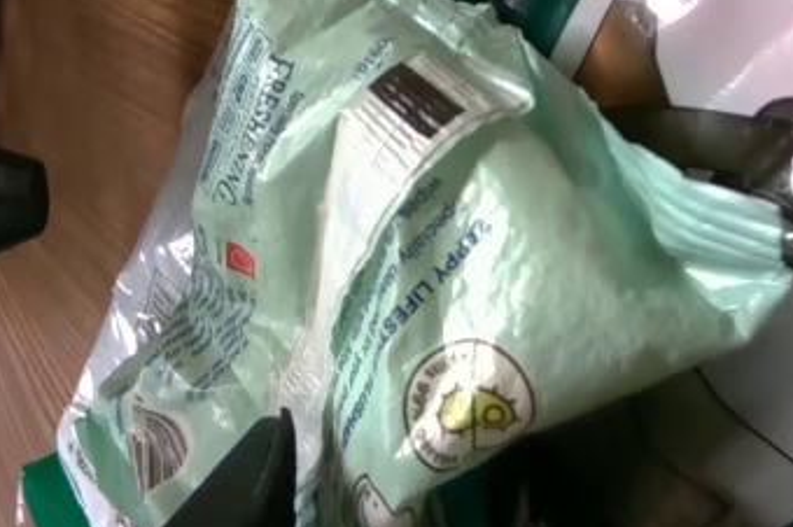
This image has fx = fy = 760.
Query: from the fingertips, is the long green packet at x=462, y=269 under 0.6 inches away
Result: no
